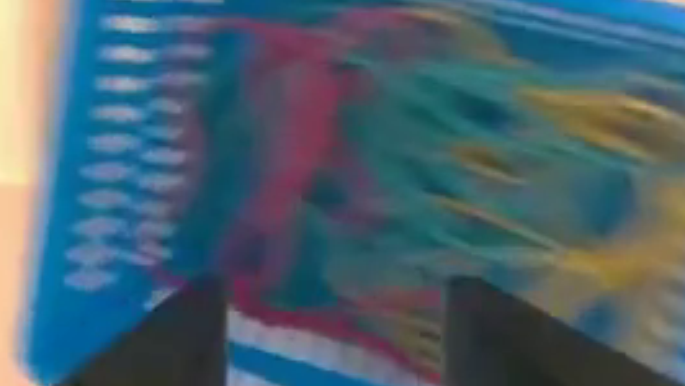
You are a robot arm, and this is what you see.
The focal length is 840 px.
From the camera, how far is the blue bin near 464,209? About 8.2 inches.
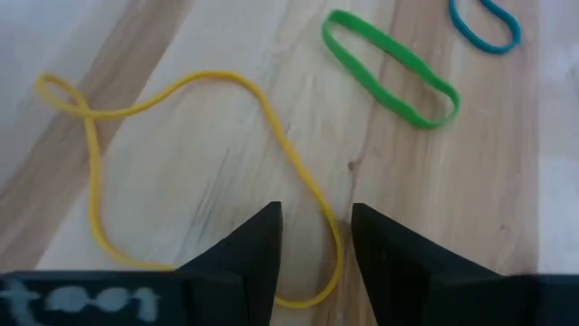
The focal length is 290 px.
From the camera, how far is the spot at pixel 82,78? About 4.9 inches.
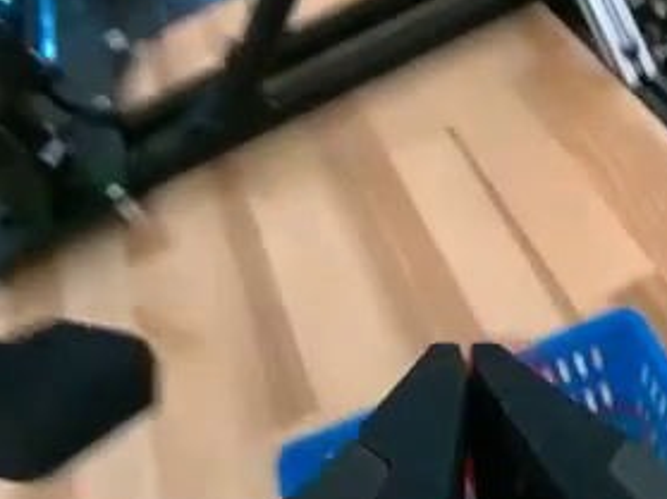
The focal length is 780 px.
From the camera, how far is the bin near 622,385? About 11.9 inches.
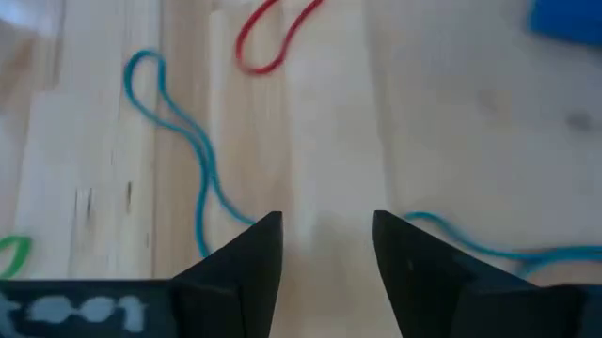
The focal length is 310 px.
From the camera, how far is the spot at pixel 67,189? About 7.0 inches.
